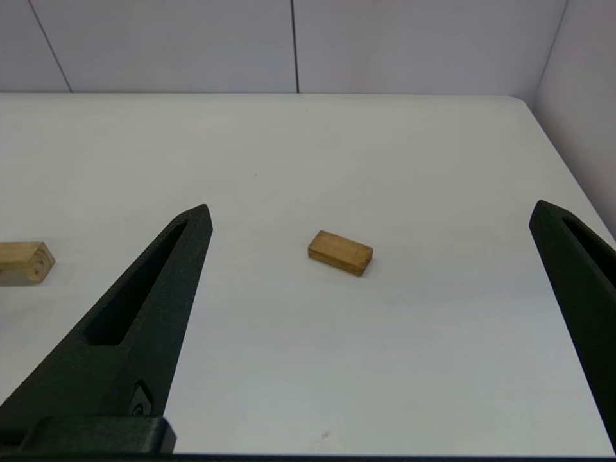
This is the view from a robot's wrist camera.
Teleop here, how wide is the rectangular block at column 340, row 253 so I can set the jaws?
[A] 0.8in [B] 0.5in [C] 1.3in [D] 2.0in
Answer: [C]
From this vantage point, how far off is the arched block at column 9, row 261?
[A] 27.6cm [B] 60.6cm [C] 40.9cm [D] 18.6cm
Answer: [C]
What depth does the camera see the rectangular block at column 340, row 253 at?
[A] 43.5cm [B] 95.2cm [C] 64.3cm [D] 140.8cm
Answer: [A]
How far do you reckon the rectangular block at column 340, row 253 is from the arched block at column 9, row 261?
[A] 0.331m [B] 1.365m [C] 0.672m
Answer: [A]
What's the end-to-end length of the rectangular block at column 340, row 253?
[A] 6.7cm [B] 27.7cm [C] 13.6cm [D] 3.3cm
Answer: [A]
